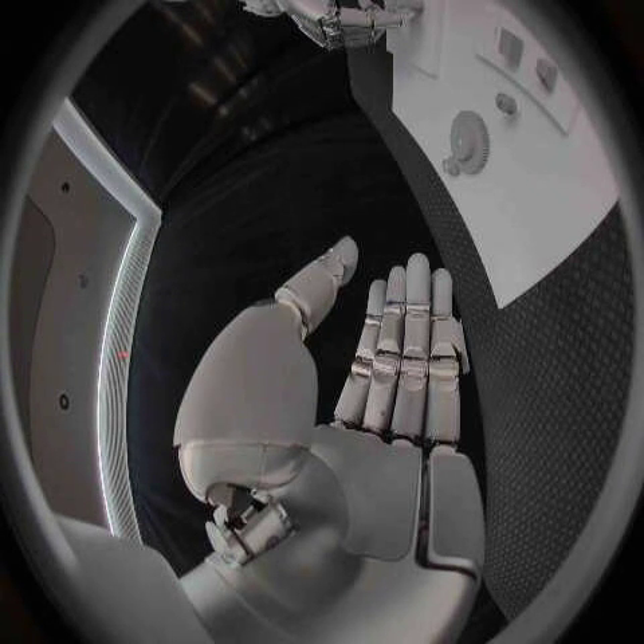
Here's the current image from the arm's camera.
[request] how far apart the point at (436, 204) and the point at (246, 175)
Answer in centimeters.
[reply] I get 118.0 cm.
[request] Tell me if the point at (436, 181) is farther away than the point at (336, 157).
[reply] no
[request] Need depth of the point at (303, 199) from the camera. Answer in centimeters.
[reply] Its depth is about 83.2 cm.
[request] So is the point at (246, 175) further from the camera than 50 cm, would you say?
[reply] yes
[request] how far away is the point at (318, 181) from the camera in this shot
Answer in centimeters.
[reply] It's roughly 83.9 cm from the lens.
